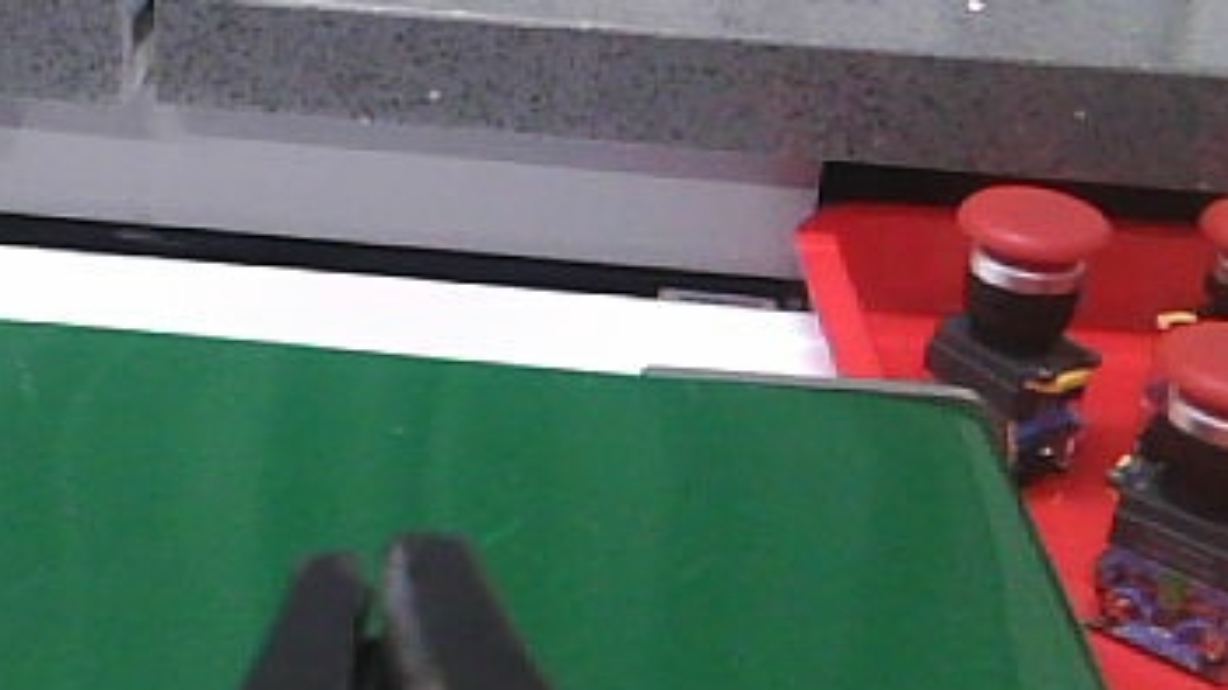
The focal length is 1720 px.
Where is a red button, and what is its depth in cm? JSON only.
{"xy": [1023, 225], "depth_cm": 44.8}
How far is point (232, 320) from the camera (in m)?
0.543
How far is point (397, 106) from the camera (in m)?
0.541
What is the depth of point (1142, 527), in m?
0.403
